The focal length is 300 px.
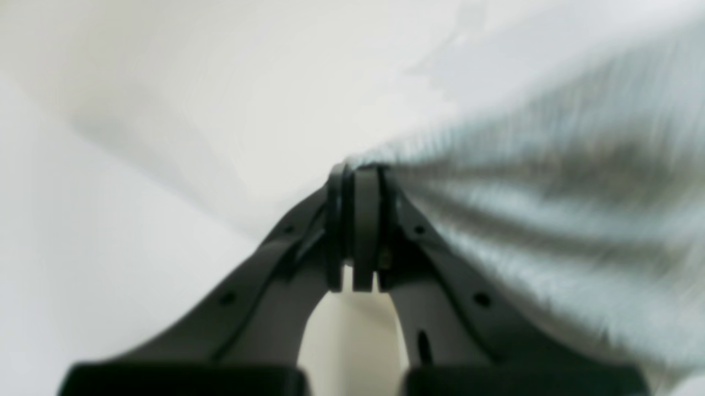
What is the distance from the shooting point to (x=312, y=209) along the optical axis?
9.6 cm

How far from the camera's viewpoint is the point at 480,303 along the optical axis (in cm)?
6.3

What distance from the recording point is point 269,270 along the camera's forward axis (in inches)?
2.73

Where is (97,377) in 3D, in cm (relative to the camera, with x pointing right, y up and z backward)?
(-3.5, -2.3, -3.9)

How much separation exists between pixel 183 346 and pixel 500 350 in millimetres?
54

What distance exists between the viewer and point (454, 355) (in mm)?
61

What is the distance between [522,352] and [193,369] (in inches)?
2.02

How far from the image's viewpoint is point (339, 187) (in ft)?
0.334

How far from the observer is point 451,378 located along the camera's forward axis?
1.51 inches

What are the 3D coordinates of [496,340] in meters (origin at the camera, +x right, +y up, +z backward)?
(0.025, -0.025, -0.053)

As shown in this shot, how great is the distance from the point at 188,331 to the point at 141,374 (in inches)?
0.59

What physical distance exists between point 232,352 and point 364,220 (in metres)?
0.054

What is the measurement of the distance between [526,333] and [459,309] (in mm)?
12

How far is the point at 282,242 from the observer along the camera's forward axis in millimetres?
80

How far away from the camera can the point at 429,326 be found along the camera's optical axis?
0.243ft

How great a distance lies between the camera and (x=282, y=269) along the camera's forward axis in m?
0.072

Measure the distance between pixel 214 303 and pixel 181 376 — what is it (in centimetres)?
2.2

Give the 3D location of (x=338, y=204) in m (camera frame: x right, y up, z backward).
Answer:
(-0.007, -0.001, -0.099)
